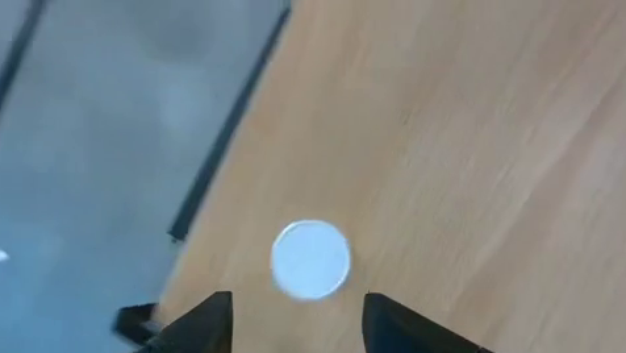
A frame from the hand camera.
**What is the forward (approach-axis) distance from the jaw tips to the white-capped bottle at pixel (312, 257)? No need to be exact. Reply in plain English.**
The forward distance from the fingertips along the gripper's pointing direction to the white-capped bottle at pixel (312, 257) is 9 cm.

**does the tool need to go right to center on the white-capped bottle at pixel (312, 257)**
Yes

